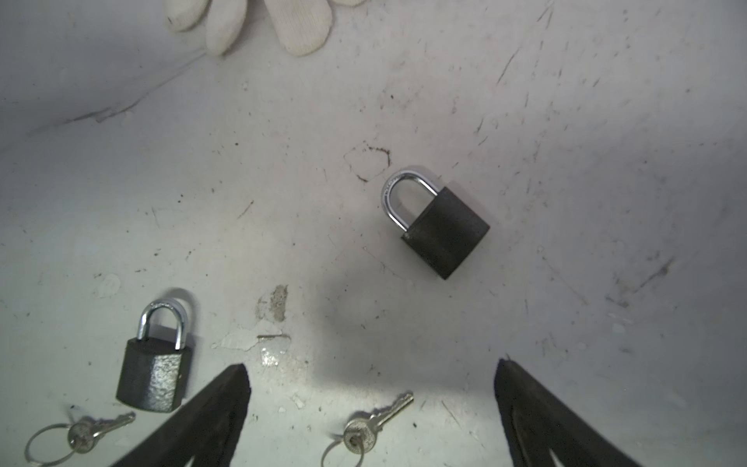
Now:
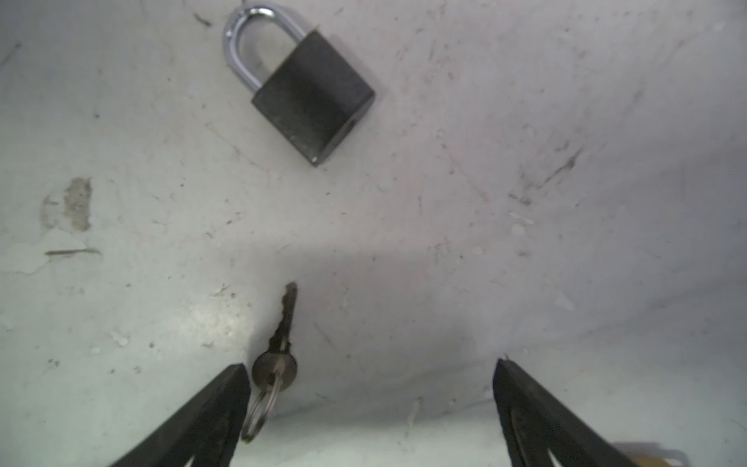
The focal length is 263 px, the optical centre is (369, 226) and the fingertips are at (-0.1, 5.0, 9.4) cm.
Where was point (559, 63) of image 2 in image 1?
[641, 188]
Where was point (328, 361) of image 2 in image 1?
[454, 435]
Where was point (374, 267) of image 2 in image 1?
[489, 356]
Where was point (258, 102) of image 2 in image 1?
[406, 238]
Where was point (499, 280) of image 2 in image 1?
[604, 374]
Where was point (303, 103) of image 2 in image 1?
[440, 239]
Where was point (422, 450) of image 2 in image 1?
out of view
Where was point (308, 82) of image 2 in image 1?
[443, 224]
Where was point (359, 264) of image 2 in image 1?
[477, 354]
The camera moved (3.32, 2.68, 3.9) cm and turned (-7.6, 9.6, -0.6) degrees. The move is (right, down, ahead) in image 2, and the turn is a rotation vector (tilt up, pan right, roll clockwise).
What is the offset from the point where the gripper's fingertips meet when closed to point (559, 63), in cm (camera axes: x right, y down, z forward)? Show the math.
Match in image 1: (641, 188)
Lens distortion: small
Corrected for the turn = (641, 188) rotated by (7.6, -9.6, 0.6) degrees = (568, 162)
Shift in y = 162 - 63 = 99 px
Pixels from centre = 162 - 226 = -64 px
Depth = (focal length * move down - pixels from centre * move ahead) / shift = (263 * 2.68 - (-64) * 3.9) / 99 = (704.84 - (-249.6)) / 99 = 954.44 / 99 = 9.6 cm
Right of the camera ~ 7.0 cm
Down from the camera ~ -5.6 cm
Offset = (right, down, depth) - fingertips = (7.0, -5.6, 9.6) - (-0.1, 5.0, 9.4) = (7.1, -10.6, 0.2) cm
Between the fingers? no
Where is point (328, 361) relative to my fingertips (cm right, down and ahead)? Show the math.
Match in image 1: (454, 435)
Lens distortion: small
Corrected for the turn = (454, 435) rotated by (7.6, -9.6, 0.6) degrees = (401, 378)
Shift in x = 401 - 328 = 73 px
Pixels from centre = 401 - 369 = 32 px
Depth = (focal length * move right - pixels from centre * move ahead) / shift = (263 * 3.32 - 32 * 3.9) / 73 = (873.16 - 124.8) / 73 = 748.36 / 73 = 10.3 cm
Right of the camera ~ -1.6 cm
Down from the camera ~ 4.9 cm
Offset = (right, down, depth) - fingertips = (-1.6, 4.9, 10.3) - (-0.1, 5.0, 9.4) = (-1.5, -0.1, 0.9) cm
Between the fingers? maybe
